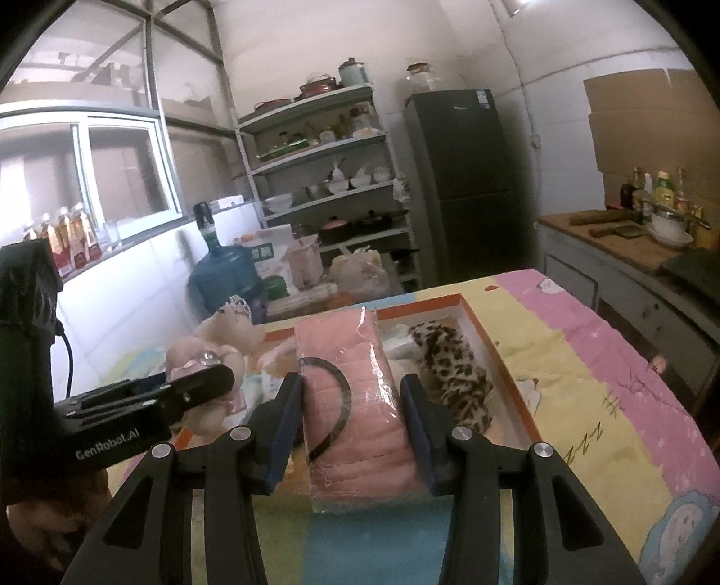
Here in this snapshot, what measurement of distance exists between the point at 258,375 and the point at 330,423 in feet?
0.67

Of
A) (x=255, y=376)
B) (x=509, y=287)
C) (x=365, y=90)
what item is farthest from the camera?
(x=365, y=90)

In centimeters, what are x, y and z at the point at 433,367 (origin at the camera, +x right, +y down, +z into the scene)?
(5.6, 4.2, 18.7)

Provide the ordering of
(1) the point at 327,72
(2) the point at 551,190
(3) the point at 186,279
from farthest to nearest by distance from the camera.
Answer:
(1) the point at 327,72 > (2) the point at 551,190 > (3) the point at 186,279

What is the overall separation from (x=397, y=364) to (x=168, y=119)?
1.58 m

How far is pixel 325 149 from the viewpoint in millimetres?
1677

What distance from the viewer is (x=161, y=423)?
0.305 feet

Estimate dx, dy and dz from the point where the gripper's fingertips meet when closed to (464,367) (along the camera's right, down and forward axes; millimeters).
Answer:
(73, 3, 44)

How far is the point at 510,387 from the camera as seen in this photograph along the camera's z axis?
18.6cm

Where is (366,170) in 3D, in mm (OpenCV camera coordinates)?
(92, -973, 1794)

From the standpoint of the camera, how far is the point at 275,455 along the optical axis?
0.235ft

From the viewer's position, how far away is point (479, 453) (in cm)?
6.4

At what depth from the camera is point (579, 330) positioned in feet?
0.76

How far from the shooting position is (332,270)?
4.182ft

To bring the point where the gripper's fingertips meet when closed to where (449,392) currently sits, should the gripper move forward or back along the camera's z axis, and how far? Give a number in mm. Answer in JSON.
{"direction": "forward", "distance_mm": 39}

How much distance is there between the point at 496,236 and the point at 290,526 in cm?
195.4

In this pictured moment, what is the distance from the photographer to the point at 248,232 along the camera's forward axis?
163.8 cm

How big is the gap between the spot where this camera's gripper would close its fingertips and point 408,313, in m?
0.22

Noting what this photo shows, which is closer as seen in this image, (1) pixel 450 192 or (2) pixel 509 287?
(2) pixel 509 287

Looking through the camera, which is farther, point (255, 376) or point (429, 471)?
point (255, 376)

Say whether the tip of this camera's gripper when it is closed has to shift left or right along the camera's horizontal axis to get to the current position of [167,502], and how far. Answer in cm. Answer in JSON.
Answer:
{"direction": "left", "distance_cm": 4.7}

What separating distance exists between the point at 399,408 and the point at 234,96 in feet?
8.74

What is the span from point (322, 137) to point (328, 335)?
2.14 m

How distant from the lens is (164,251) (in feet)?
2.78

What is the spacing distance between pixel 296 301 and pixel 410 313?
0.74m

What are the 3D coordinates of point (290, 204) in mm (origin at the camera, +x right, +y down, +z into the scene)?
(-457, -744, 1856)
